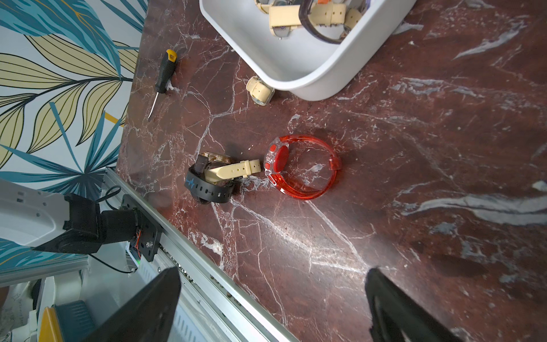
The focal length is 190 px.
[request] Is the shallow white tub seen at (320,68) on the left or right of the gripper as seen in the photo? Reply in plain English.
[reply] With respect to the fingers, the shallow white tub is located on the right.
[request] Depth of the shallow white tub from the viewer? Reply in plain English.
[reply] From the lens, the shallow white tub is about 0.146 m away.
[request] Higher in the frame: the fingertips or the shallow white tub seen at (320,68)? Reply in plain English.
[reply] In the frame, the shallow white tub seen at (320,68) appears higher than the fingertips.
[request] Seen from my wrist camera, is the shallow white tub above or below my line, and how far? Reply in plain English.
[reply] The vertical component of the shallow white tub's offset from the gripper axis, in the wrist image, is 0.086 m up.
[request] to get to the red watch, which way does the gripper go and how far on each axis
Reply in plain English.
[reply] Along the gripper's own axes, the red watch is offset from the fingertips by 0.007 m to the right, 0.007 m up and 0.124 m forward.
